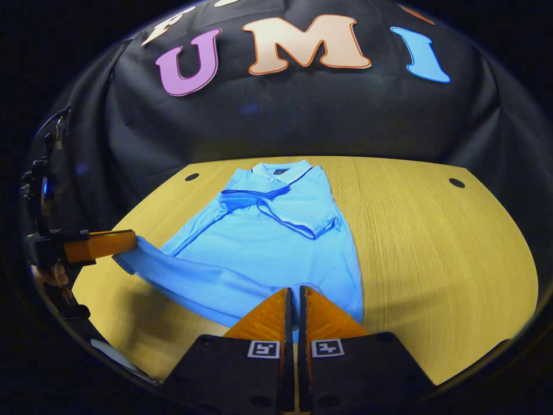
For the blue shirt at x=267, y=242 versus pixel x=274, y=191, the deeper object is pixel x=274, y=191.
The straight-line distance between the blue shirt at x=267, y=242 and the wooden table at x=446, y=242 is 299 millimeters.
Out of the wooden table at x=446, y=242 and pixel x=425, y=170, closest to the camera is the wooden table at x=446, y=242.
